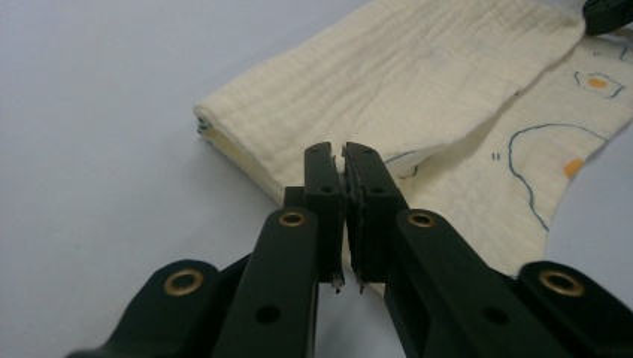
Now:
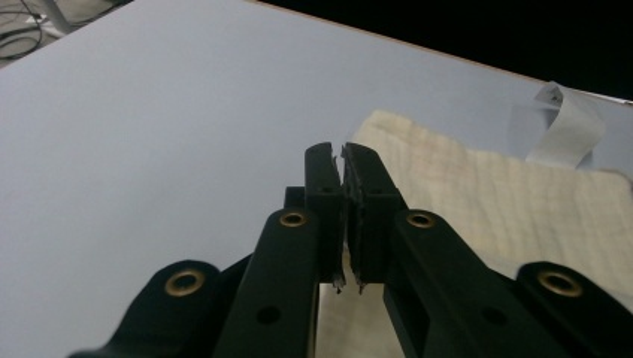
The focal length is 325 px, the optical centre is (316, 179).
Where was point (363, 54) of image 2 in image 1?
out of view
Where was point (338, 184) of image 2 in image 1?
on the gripper
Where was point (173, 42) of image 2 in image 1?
out of view
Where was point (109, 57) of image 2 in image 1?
out of view
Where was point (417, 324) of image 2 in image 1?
on the gripper
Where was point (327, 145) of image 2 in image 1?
on the gripper
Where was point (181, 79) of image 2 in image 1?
out of view
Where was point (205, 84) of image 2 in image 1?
out of view
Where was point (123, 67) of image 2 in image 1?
out of view
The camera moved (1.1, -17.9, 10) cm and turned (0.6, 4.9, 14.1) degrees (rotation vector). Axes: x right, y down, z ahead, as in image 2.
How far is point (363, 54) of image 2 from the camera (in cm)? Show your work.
In image 1: out of view, so can't triangulate
Estimated depth ~ 26.8 cm
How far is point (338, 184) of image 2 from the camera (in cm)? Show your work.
In image 1: it moves with the camera, so can't triangulate
Estimated depth ~ 8.9 cm
